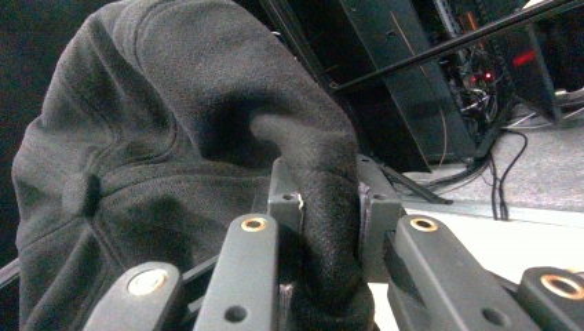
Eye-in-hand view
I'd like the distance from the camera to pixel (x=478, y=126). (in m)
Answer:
1.707 meters
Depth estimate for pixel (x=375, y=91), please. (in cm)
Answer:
151.8 centimeters
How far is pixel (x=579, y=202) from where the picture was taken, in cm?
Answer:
114.3 centimeters
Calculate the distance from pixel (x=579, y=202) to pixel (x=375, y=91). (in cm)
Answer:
93.0 centimeters
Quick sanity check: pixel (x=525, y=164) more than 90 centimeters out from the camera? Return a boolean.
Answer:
true
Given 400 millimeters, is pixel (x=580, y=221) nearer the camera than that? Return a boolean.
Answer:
false
